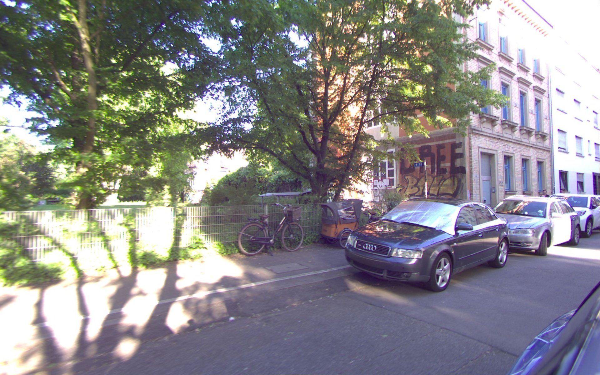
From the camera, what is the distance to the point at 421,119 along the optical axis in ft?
43.5

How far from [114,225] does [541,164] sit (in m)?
22.9

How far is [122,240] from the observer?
7.01 m

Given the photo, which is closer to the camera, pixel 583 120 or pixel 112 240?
pixel 112 240

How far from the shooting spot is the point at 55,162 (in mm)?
7760

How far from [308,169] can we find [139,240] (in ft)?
20.5

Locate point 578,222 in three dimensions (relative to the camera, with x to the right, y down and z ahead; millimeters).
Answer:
(8396, 1118, 9226)

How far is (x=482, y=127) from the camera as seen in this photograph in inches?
561

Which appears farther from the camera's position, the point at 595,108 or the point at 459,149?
the point at 595,108

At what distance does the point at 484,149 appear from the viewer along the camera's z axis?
14.3 m

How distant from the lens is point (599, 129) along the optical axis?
2619cm

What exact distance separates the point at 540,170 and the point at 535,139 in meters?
1.81

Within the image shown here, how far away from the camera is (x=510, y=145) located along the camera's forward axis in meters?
15.9

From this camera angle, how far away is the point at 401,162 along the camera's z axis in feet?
54.1

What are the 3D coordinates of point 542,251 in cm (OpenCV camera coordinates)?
(622, 163, 784)

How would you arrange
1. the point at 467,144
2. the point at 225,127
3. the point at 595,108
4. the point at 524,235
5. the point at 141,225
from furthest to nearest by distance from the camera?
the point at 595,108, the point at 467,144, the point at 225,127, the point at 524,235, the point at 141,225

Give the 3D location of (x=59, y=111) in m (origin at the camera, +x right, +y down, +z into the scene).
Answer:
(-5.20, -1.55, 6.83)

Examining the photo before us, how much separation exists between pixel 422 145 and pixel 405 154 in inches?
41.2

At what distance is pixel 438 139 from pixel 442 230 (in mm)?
10778

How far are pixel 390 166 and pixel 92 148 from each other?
45.4 feet

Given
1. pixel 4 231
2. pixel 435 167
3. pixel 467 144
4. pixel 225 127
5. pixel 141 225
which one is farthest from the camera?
pixel 435 167

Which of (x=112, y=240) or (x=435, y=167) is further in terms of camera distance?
(x=435, y=167)

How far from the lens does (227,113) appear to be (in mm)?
10493
